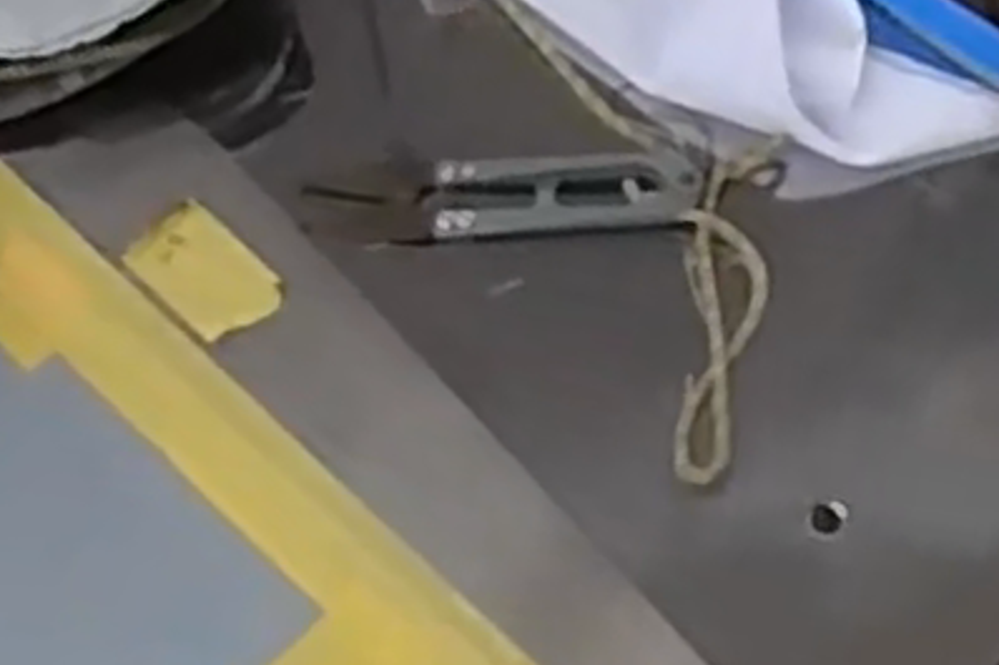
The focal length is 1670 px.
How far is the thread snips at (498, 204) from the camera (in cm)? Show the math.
Edges: (304, 211), (698, 188)
Physical size ≈ 10.3 cm
Apparent size = √((698 - 304)² + (211 - 188)²) = 395 px
Depth = focal length · physical size / apparent size = 1670 · 10.3 / 395 = 43.5 cm
